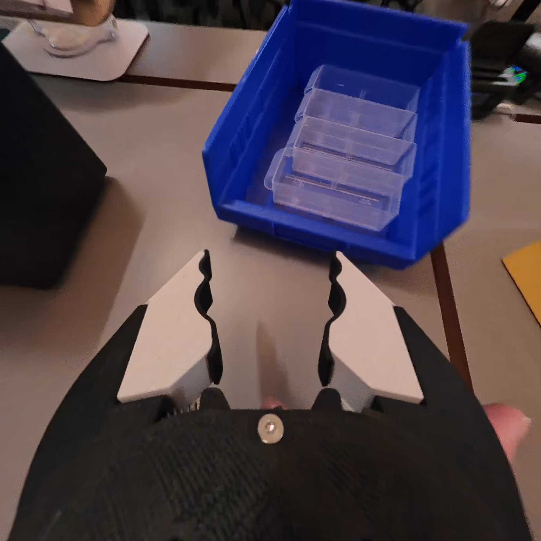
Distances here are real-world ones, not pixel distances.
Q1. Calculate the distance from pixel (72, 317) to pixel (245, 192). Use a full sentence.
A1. The direct distance between pixel (72, 317) and pixel (245, 192) works out to 23.2 cm.

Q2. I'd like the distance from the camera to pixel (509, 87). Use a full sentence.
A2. In camera coordinates, pixel (509, 87) has a depth of 32.1 cm.

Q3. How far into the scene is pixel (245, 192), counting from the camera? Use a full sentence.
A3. The camera's distance to pixel (245, 192) comes out to 28.7 cm.

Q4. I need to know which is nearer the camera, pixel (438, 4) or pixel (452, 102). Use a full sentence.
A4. Comparing pixel (438, 4) and pixel (452, 102), the smaller distance from the camera belongs to pixel (452, 102).

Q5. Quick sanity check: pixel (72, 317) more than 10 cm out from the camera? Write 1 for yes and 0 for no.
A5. 1

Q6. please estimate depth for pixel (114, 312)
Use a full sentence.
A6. Seen from the camera, pixel (114, 312) lies at a depth of 23.7 cm.

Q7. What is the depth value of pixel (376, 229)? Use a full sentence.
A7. Seen from the camera, pixel (376, 229) lies at a depth of 26.5 cm.

